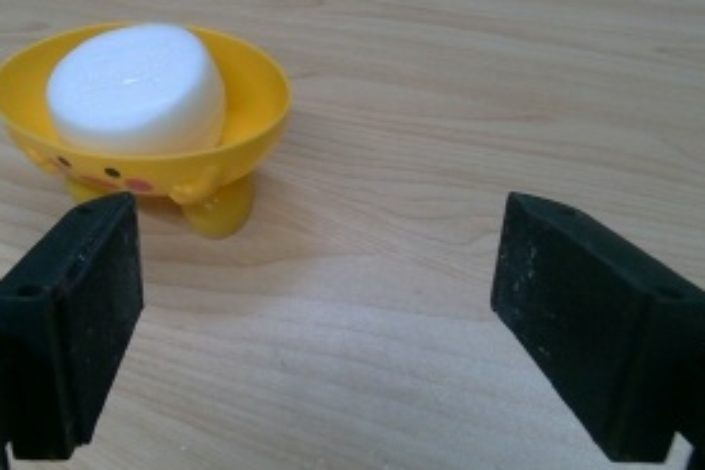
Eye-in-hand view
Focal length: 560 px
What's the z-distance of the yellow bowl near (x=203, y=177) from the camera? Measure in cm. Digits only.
19.4

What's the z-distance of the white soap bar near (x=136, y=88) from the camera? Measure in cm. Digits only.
20.0

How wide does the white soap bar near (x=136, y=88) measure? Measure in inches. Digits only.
2.5

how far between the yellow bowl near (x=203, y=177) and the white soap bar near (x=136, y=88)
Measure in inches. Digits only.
1.6

